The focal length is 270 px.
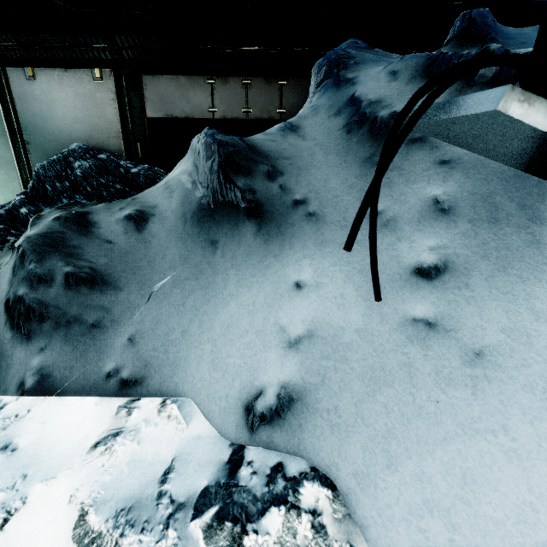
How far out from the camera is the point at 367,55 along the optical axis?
2.32m

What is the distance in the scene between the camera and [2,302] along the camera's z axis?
177 centimetres

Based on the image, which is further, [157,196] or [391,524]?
[157,196]

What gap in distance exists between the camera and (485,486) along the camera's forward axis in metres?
0.71

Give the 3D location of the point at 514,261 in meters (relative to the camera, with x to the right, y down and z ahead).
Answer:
(0.89, -0.05, 1.01)

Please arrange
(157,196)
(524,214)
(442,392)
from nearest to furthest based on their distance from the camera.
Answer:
(442,392), (524,214), (157,196)

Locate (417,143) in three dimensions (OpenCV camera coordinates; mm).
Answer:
(782, -708, 1485)

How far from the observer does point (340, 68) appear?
226 centimetres

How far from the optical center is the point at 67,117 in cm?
426

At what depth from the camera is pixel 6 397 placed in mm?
1236

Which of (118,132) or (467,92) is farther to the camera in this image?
(118,132)

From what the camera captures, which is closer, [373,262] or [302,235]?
[373,262]

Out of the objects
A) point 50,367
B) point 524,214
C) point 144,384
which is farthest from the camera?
point 50,367

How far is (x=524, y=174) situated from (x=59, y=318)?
2.50 m

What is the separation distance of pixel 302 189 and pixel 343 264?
25.9 inches

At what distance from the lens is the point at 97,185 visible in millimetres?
3414

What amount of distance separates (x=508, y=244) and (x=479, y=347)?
1.45 ft

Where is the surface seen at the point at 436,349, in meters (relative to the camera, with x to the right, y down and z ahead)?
(0.56, 0.26, 0.94)

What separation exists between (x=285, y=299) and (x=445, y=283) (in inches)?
26.7

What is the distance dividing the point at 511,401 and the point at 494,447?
5.6 inches

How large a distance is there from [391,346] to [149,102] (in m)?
4.89

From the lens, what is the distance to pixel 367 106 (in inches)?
70.5

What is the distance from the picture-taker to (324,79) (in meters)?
2.42
